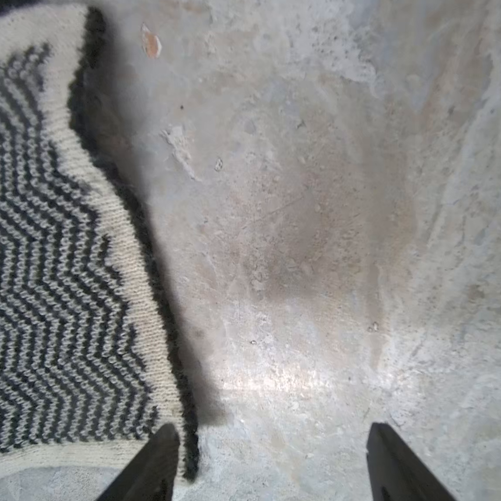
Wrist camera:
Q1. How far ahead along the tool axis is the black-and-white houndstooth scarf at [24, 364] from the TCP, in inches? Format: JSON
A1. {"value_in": 2.6}

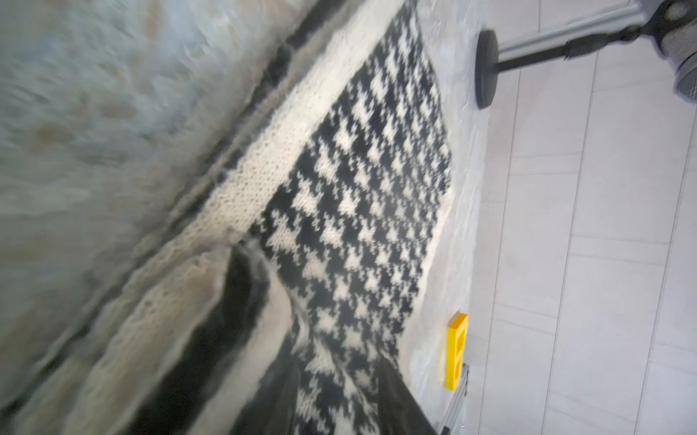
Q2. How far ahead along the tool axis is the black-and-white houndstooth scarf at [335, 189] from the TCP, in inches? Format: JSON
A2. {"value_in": 3.0}

